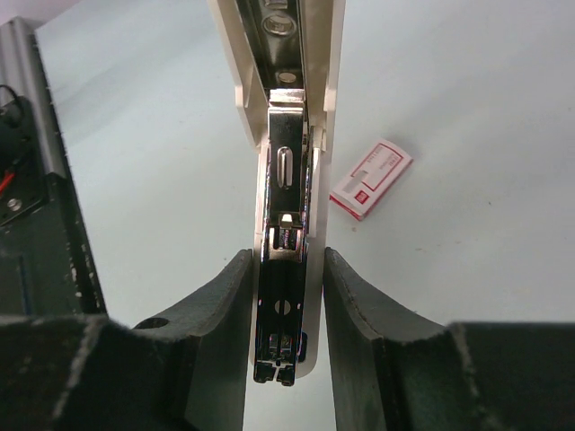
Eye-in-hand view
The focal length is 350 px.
what depth is point 547,182 at
Answer in centimeters. Leave out the unit.
28.6

Length of the straight line joining point 191,66 and point 227,286, in centimeters? Leave out the unit.
41.8

Along the viewing direction, how far away is point 191,66, in centimeters? Leave out the unit.
44.4

Which has the larger distance to the camera, point 526,223 or point 182,239?
point 182,239

Looking at this photo, what's the depth of point 283,317, in centimeters? Leave out the unit.
12.9

Camera distance of point 320,390, in centimeters? Leave out the unit.
27.1

How far off is point 182,239 from point 320,390, in centimeters? Leave out the unit.
19.1

